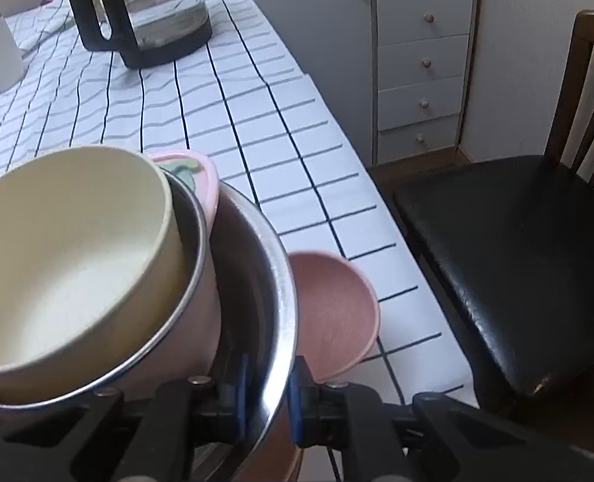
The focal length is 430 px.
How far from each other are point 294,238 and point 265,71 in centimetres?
24.3

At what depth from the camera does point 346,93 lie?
3.444ft

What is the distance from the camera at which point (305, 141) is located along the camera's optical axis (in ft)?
1.23

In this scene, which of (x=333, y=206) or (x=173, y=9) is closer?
(x=333, y=206)

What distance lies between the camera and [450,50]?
1015 millimetres

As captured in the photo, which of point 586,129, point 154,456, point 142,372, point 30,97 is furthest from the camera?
point 586,129

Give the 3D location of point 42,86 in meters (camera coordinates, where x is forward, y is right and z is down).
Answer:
(0.547, -0.383, -0.243)

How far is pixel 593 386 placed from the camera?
80.7 cm

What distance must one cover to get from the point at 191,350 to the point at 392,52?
1.03m

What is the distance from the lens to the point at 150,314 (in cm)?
11.2

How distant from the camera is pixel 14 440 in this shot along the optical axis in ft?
0.20

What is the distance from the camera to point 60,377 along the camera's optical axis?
9.6 cm

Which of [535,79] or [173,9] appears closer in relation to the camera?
[173,9]

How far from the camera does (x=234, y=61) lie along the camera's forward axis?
48.7cm

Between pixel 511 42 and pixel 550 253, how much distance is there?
0.56 metres

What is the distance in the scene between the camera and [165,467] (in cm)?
5.8

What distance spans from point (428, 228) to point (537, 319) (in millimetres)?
227

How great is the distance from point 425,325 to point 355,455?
0.20 meters

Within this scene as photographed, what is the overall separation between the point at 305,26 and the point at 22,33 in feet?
2.02

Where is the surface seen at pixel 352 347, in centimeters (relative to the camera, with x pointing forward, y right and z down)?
(20.4, 2.7, 5.1)

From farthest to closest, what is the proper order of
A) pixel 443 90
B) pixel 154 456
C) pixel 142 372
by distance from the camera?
pixel 443 90 → pixel 142 372 → pixel 154 456

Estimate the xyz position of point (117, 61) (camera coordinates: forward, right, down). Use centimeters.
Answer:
(53.8, -24.9, -25.8)

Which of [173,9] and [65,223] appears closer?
[65,223]
